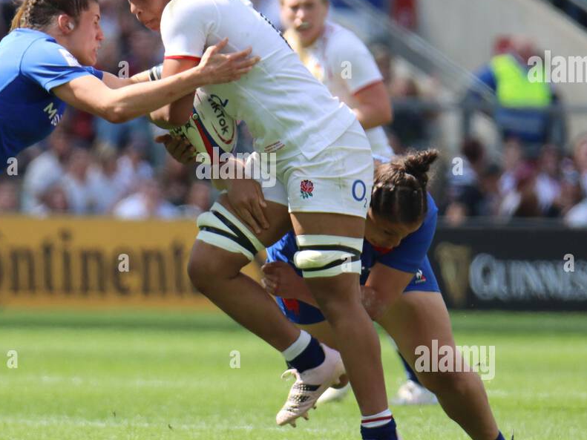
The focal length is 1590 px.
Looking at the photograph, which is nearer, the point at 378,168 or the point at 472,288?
the point at 378,168

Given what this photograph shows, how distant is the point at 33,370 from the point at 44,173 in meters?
7.19

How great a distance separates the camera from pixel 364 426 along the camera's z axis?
24.6 feet

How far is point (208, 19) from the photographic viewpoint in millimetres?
7344

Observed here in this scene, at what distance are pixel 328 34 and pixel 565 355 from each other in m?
5.40

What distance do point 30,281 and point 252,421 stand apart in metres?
9.28

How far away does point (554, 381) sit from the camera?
12.7 m

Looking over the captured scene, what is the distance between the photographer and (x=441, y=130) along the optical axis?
825 inches

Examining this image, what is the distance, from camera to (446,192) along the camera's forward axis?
19.6 metres

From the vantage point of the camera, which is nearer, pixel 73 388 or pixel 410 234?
pixel 410 234

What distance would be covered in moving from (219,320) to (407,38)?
22.7 ft

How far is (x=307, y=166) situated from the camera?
7.46 metres

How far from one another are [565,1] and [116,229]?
8.73 meters

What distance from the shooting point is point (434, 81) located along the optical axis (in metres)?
22.9

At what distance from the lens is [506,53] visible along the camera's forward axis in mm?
21767

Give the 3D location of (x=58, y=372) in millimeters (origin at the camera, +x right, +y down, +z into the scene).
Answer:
(-1883, 1224, 12682)

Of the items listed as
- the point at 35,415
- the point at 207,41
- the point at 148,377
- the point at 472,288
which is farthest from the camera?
the point at 472,288

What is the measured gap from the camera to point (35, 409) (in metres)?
10.2

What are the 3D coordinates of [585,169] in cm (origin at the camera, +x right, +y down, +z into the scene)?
(373, -65, 2045)

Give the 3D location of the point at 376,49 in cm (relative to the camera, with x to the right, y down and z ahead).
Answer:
(116, -239, 2230)

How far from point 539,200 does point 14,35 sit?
13.0 metres

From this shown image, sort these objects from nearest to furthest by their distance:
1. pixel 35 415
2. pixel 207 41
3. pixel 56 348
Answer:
1. pixel 207 41
2. pixel 35 415
3. pixel 56 348

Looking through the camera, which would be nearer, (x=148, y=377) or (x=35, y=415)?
(x=35, y=415)
